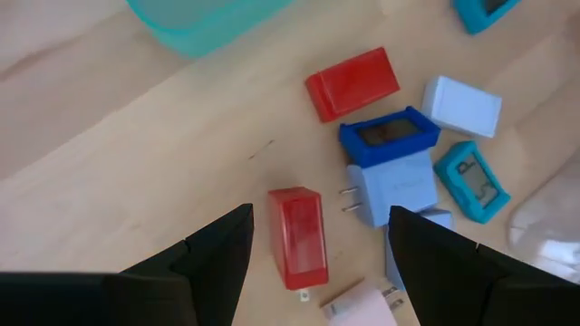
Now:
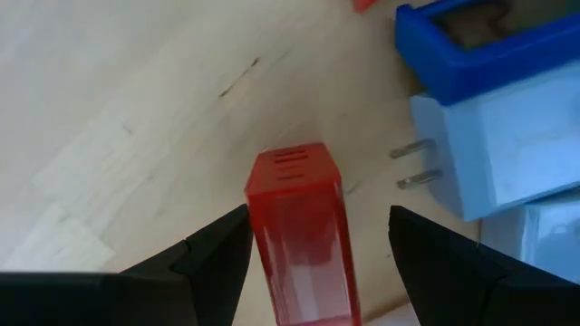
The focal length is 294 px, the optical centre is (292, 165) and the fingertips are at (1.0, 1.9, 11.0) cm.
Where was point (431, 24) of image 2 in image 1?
[354, 133]
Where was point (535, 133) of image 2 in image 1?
[402, 183]
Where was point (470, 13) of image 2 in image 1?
[372, 131]
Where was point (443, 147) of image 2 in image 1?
[363, 189]
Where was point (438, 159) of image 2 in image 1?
[361, 196]
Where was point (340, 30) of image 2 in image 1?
[312, 131]
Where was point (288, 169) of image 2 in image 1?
[291, 193]
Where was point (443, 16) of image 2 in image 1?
[359, 130]
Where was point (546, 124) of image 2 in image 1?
[406, 179]
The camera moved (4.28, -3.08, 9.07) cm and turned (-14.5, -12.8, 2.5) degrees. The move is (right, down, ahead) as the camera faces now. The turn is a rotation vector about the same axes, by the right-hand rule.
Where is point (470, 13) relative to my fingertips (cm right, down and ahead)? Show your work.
Same point in image 1: (372, 131)
Lens distortion: small
Corrected for the turn = (372, 131) rotated by (14.5, 12.8, -2.5) degrees = (454, 38)
Disparity in y = 38 − 13 = 25 px
Pixels from centre = 38 − 165 = -127 px
Depth = (focal length × move down − pixels from centre × move ahead) ÷ disparity = (294 × (-3.08) − (-127) × 9.07) ÷ 25 = (-905.52 − (-1151.89)) ÷ 25 = 246.37 ÷ 25 = 9.9 cm
Right of the camera = (x − centre x) × depth ÷ focal length = (470 − 292) × 9.9 ÷ 294 = 6.0 cm
Down from the camera = (y − centre y) × depth ÷ focal length = (13 − 165) × 9.9 ÷ 294 = -5.1 cm
Offset = (right, down, depth) − fingertips = (6.0, -5.1, 9.9) − (1.0, 1.9, 11.0) = (5.0, -7.0, -1.1) cm
Would closing now pinch that exact spot? no
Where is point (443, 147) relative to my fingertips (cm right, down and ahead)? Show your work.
Same point in image 1: (363, 189)
Lens distortion: small
Corrected for the turn = (363, 189) rotated by (14.5, 12.8, -2.5) degrees = (439, 108)
Disparity in y = 108 − 147 = -39 px
Pixels from centre = 108 − 165 = -57 px
Depth = (focal length × move down − pixels from centre × move ahead) ÷ disparity = (294 × (-3.08) − (-57) × 9.07) ÷ (-39) = (-905.52 − (-516.99)) ÷ (-39) = -388.53 ÷ (-39) = 10.0 cm
Right of the camera = (x − centre x) × depth ÷ focal length = (443 − 292) × 10.0 ÷ 294 = 5.1 cm
Down from the camera = (y − centre y) × depth ÷ focal length = (147 − 165) × 10.0 ÷ 294 = -0.6 cm
Offset = (right, down, depth) − fingertips = (5.1, -0.6, 10.0) − (1.0, 1.9, 11.0) = (4.1, -2.5, -1.0) cm
Would closing now pinch that exact spot? no
